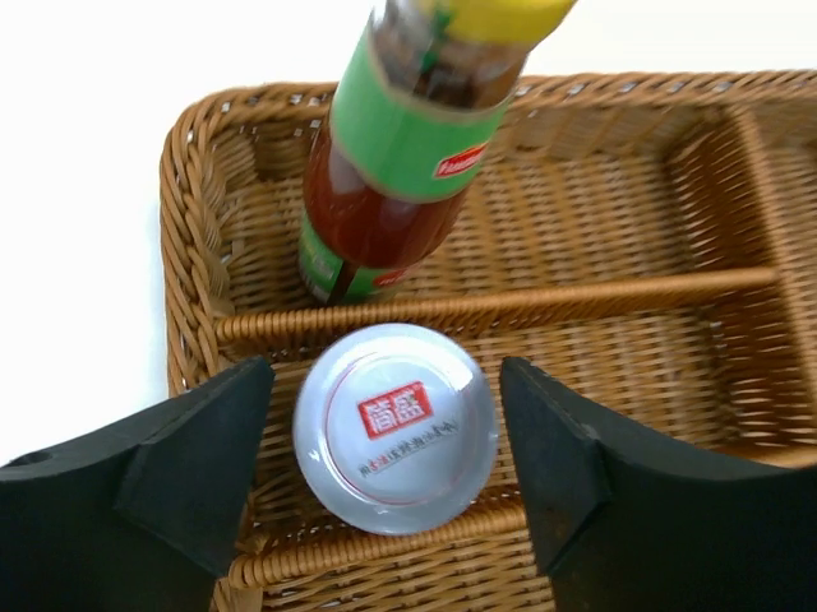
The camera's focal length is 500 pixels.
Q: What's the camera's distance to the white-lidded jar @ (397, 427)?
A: 147 mm.
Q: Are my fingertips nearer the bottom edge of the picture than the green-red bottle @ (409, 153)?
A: Yes.
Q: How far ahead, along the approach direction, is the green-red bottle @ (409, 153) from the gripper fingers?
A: 17 mm.
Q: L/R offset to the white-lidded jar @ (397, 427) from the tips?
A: 4 mm right.
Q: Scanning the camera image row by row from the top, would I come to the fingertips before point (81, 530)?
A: Yes.
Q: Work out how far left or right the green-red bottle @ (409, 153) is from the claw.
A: 7 mm right.
